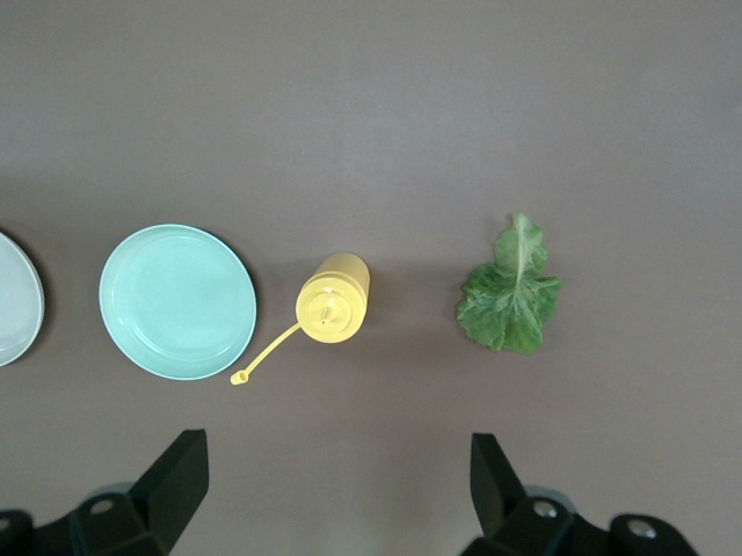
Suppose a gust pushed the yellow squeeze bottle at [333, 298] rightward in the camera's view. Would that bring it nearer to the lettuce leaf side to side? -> yes
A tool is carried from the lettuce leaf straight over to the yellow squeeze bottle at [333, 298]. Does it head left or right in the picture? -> left
